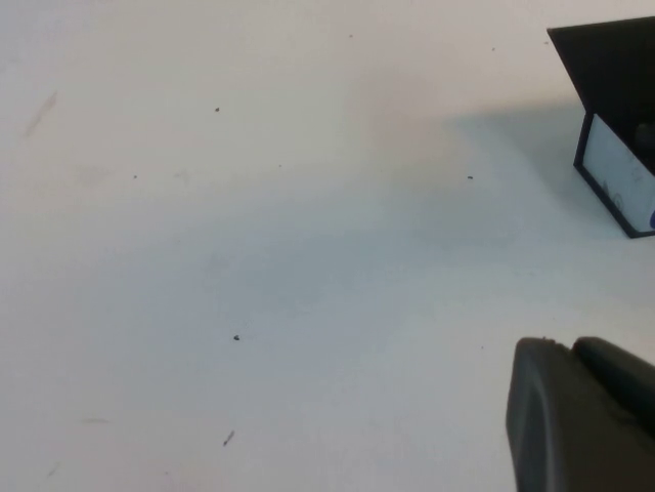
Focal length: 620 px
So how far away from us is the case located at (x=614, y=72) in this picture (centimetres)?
33.5 cm

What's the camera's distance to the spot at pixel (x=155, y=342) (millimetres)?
300 mm

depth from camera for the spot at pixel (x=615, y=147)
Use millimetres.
311 mm

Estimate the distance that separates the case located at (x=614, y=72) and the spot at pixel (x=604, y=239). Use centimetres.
9.3 cm

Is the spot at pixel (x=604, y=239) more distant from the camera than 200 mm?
yes

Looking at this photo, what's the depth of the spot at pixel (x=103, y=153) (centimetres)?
43.2 cm

